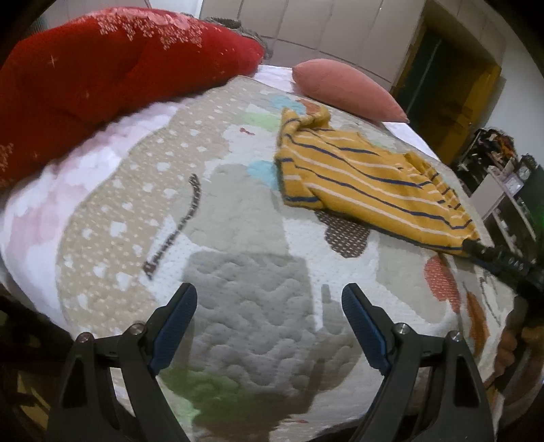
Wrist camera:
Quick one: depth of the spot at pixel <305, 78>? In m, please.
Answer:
0.505 metres.
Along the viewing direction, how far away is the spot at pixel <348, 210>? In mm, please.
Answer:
208 millimetres.
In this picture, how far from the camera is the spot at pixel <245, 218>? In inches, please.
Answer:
7.4 inches.
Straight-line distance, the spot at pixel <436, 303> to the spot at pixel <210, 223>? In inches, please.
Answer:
10.3 inches.
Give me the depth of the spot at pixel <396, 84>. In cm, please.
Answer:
191.7 centimetres.
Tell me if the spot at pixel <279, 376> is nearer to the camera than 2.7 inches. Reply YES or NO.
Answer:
NO.
